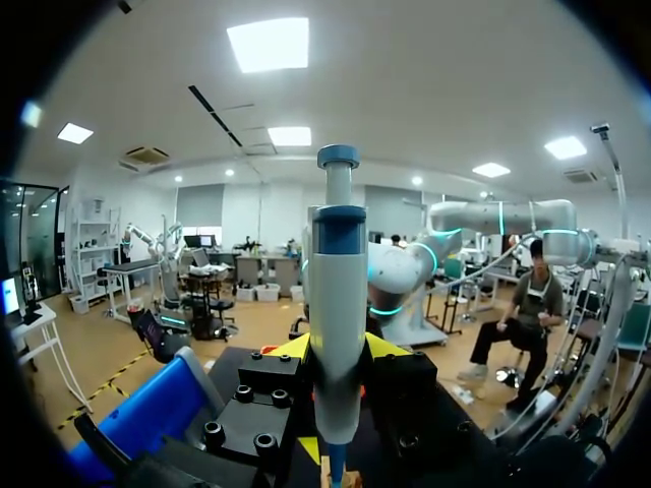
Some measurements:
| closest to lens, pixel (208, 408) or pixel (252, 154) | Pixel (208, 408) |
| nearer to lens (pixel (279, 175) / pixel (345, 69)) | Pixel (345, 69) |
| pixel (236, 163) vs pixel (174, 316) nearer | Pixel (174, 316) |
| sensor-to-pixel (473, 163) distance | 3.13 m |
